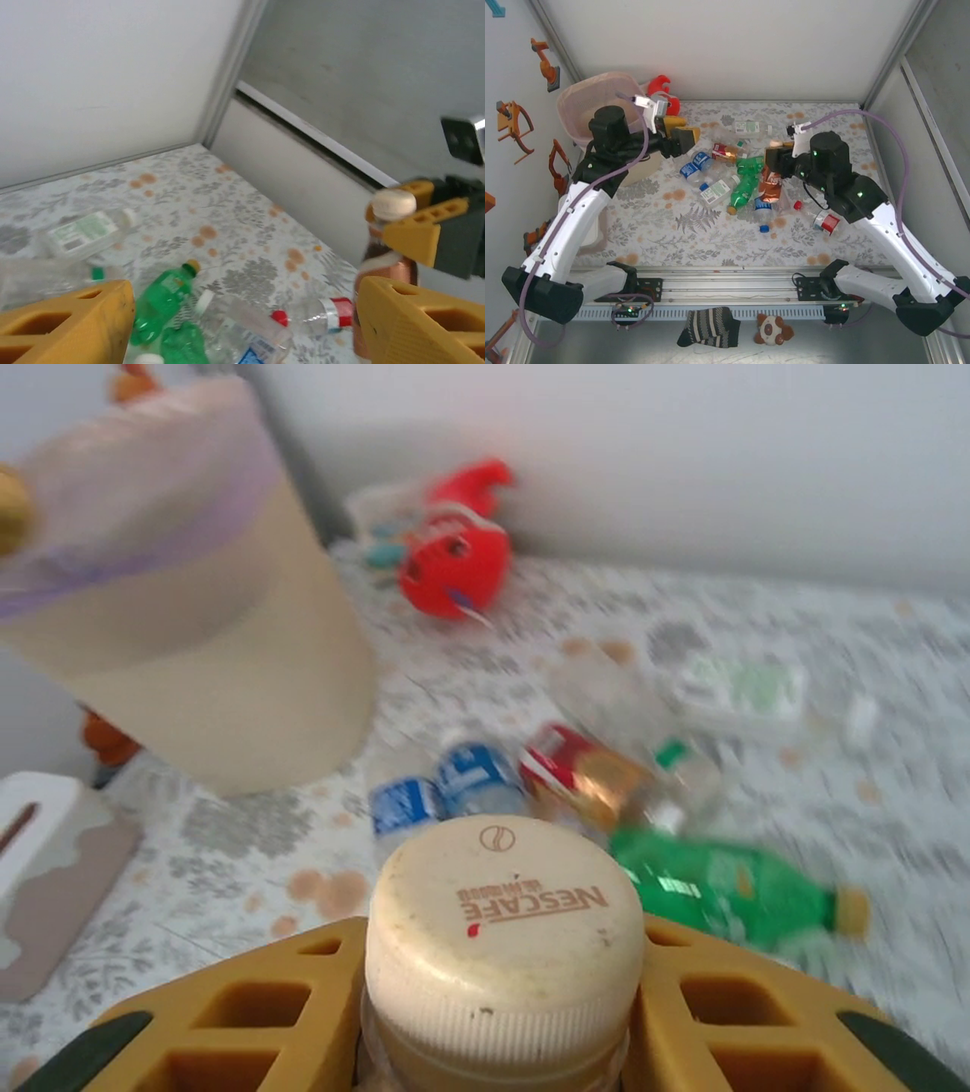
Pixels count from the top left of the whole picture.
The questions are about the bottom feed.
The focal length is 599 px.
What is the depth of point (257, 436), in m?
0.45
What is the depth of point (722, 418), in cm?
54.7
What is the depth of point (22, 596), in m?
0.38
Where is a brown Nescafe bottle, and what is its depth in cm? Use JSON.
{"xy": [506, 925], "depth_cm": 6.5}
